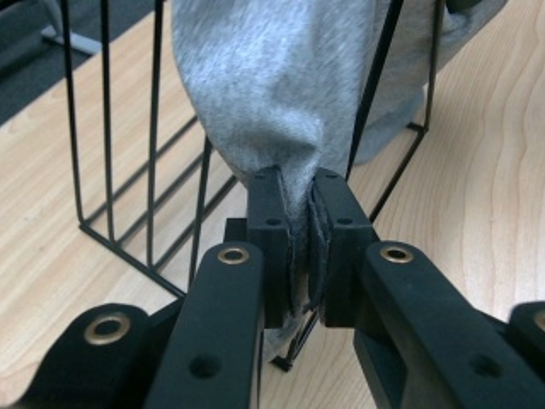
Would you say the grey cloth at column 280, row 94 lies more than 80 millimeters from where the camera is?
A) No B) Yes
B)
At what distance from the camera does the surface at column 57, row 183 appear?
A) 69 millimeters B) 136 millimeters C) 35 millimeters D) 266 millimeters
D)
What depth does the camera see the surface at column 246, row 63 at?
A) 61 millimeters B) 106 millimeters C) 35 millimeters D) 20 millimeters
B)
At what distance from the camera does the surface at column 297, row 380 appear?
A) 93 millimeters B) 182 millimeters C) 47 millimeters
B)
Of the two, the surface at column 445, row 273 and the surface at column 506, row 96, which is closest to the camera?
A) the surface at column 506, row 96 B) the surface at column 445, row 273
B)
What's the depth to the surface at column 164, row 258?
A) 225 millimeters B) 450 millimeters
A)
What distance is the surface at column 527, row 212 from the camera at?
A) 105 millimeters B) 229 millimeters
B)
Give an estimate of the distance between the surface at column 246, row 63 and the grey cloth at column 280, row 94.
13 millimeters
